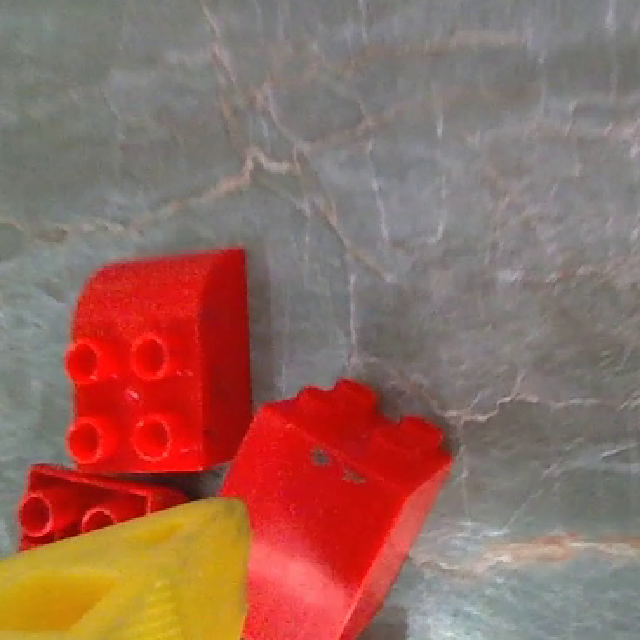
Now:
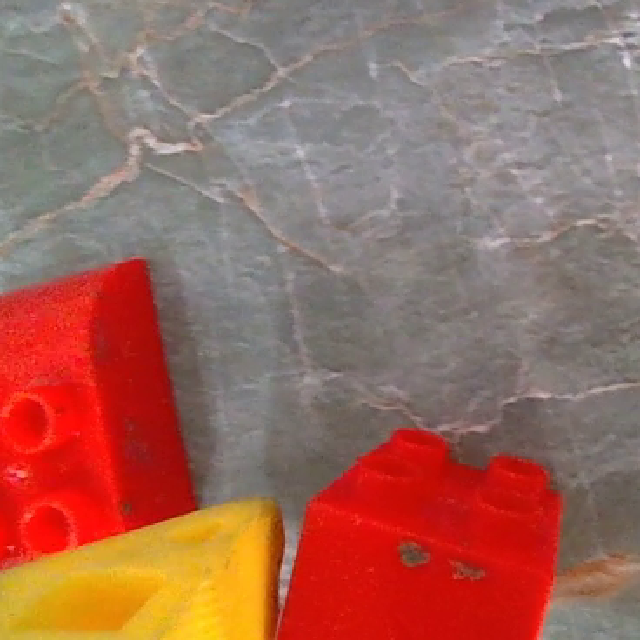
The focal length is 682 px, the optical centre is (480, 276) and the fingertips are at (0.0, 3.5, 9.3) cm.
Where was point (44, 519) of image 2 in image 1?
[151, 430]
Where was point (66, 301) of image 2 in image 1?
[185, 272]
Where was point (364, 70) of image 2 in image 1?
[432, 128]
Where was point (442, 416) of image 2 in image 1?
[453, 404]
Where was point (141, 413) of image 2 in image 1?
[227, 365]
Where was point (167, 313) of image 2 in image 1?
[255, 293]
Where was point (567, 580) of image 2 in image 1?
[531, 546]
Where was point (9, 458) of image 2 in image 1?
[131, 382]
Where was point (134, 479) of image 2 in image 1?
[216, 413]
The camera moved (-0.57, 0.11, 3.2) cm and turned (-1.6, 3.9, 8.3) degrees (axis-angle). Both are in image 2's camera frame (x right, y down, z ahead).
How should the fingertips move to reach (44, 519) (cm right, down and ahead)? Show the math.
Match in image 1: (151, 430)
Lens distortion: small
Without the rotation = (151, 430) rotated by (1.6, -3.9, -8.3) degrees = (120, 466)
Disparity in x = 120 - 44 = 76 px
Pixels from centre = 120 - 480 = -360 px
Depth = (focal length * move right - pixels from centre * move ahead) / disparity = (682 * (-0.57) - (-360) * 3.2) / 76 = (-388.74 - (-1152)) / 76 = 763.26 / 76 = 10.0 cm
Right of the camera = (x - centre x) * depth / focal length = (44 - 480) * 10.0 / 682 = -6.4 cm
Down from the camera = (y - centre y) * depth / focal length = (519 - 276) * 10.0 / 682 = 3.6 cm
Offset = (right, down, depth) - fingertips = (-6.4, 3.6, 10.0) - (0.0, 3.5, 9.3) = (-6.4, 0.1, 0.7) cm
Would closing now pinch that exact spot? no
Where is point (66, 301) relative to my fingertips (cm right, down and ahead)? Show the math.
Match in image 1: (185, 272)
Lens distortion: small
Without the rotation = (185, 272) rotated by (1.6, -3.9, -8.3) degrees = (130, 300)
Disparity in x = 130 - 66 = 64 px
Pixels from centre = 130 - 480 = -350 px
Depth = (focal length * move right - pixels from centre * move ahead) / disparity = (682 * (-0.57) - (-350) * 3.2) / 64 = (-388.74 - (-1120)) / 64 = 731.26 / 64 = 11.4 cm
Right of the camera = (x - centre x) * depth / focal length = (66 - 480) * 11.4 / 682 = -6.9 cm
Down from the camera = (y - centre y) * depth / focal length = (301 - 276) * 11.4 / 682 = 0.4 cm
Offset = (right, down, depth) - fingertips = (-6.9, 0.4, 11.4) - (0.0, 3.5, 9.3) = (-6.9, -3.1, 2.1) cm
Would closing now pinch that exact spot? no
